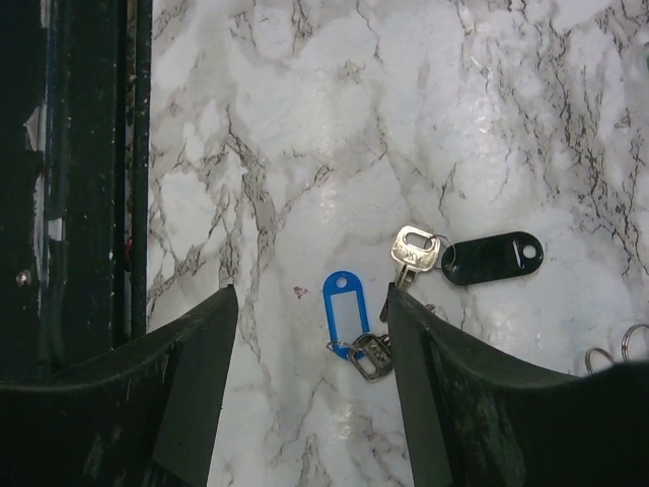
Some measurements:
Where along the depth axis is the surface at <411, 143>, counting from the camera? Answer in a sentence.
The surface at <411, 143> sits about 0.217 m away.
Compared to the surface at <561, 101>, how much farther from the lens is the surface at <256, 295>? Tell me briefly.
Roughly 0.041 m farther from the camera.
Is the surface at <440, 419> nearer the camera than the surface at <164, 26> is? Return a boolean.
true
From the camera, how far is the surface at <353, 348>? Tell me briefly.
Looks like 0.215 m.
